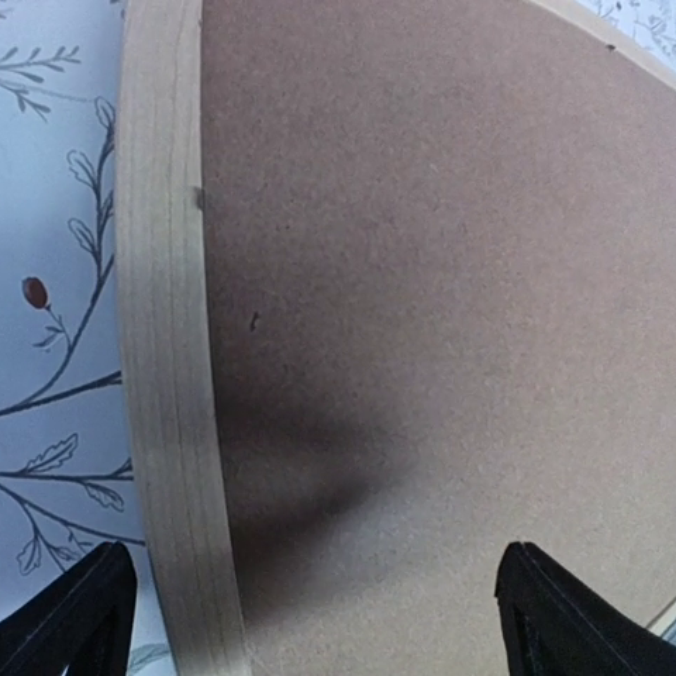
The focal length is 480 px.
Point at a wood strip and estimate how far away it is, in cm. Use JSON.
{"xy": [161, 302], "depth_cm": 9.6}
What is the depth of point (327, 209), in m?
0.115
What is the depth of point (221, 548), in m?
0.101
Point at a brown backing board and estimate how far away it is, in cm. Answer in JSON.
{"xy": [483, 278], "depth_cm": 13.4}
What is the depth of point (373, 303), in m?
0.120
